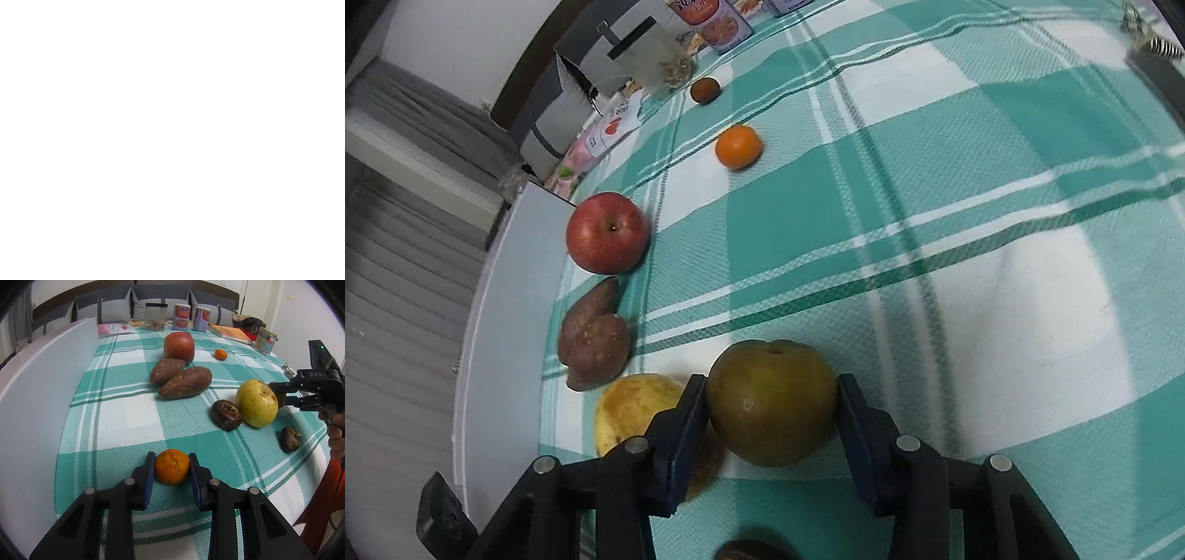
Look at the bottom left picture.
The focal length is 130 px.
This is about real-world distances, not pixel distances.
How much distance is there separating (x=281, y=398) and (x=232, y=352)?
0.264 meters

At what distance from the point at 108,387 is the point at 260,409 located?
0.218 m

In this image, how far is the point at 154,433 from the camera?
0.145m

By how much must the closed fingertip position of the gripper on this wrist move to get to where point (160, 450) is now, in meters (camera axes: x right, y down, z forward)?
(-0.011, -0.006, 0.001)

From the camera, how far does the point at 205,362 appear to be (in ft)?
0.871

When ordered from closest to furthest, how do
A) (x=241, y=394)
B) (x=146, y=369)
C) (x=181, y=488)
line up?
(x=181, y=488)
(x=241, y=394)
(x=146, y=369)

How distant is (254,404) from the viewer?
0.139m

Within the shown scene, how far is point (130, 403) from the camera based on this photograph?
170mm

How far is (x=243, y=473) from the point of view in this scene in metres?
0.120

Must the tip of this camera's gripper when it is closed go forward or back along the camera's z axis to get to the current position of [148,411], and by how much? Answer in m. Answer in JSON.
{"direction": "forward", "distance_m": 0.032}

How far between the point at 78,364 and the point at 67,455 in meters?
0.163

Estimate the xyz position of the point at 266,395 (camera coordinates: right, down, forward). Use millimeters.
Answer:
(123, -34, 135)

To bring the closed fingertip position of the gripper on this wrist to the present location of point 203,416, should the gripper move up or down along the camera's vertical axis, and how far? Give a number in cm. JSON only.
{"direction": "up", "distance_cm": 4.3}

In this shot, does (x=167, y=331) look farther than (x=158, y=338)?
Yes

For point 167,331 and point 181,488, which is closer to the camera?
point 181,488

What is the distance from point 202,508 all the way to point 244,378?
0.908ft

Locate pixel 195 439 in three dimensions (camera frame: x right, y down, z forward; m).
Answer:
(0.026, 0.019, 0.143)

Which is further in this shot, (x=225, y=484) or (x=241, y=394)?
(x=241, y=394)

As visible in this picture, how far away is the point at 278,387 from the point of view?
15.9 centimetres

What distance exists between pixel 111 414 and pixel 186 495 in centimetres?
12.7

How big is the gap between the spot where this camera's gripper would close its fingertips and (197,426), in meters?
0.050

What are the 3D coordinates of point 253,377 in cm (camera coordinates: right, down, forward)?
(19.7, -11.0, 26.1)

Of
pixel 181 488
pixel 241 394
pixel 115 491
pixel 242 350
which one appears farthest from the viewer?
pixel 242 350

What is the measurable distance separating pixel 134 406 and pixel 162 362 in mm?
74

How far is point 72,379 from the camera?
0.525 feet

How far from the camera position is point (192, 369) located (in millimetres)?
170

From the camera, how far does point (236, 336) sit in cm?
46.8
